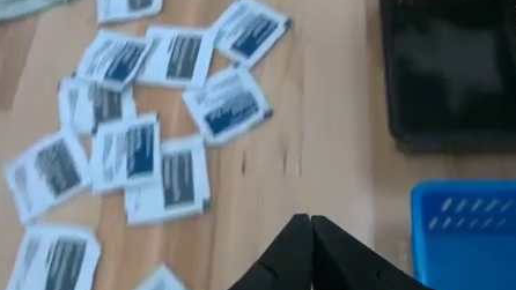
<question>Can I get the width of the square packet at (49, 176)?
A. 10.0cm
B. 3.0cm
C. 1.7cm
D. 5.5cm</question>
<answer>D</answer>
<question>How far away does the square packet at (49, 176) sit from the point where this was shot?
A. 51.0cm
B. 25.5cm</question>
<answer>B</answer>
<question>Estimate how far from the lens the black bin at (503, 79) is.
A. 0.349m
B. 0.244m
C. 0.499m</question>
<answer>B</answer>
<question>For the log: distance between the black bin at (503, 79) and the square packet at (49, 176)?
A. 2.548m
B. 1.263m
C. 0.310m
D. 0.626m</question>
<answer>C</answer>
